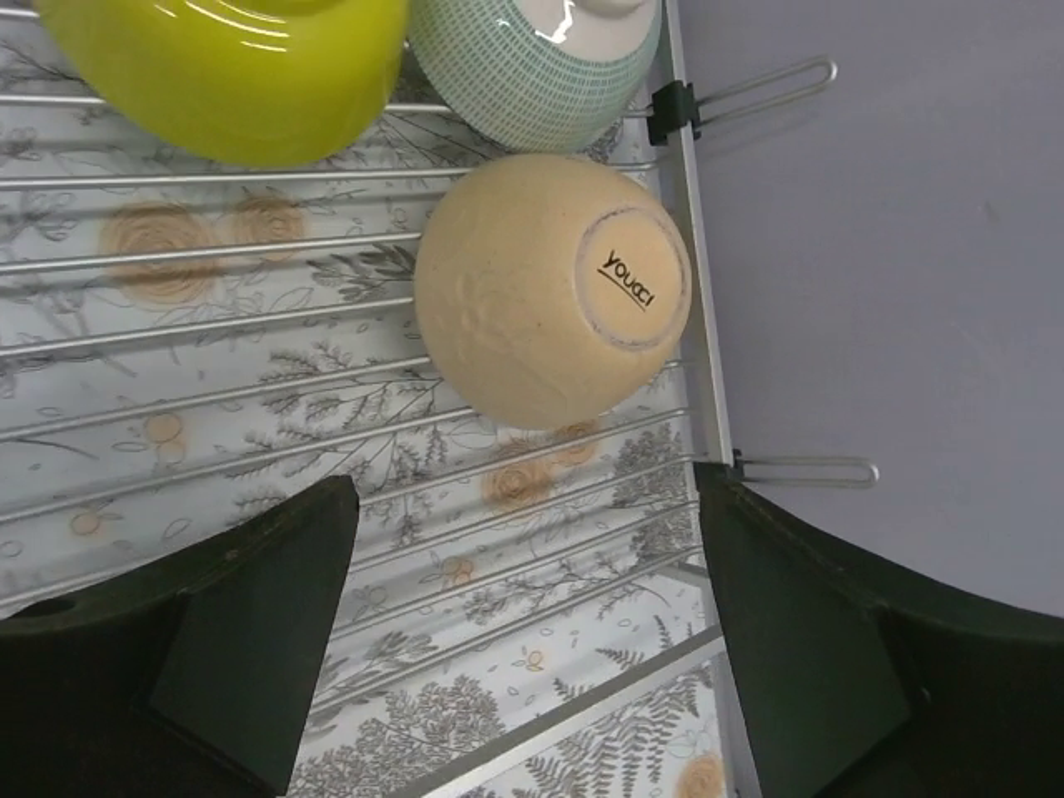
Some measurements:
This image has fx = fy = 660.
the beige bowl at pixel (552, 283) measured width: 98 millimeters
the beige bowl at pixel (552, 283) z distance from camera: 209 millimeters
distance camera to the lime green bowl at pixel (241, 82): 177 millimeters
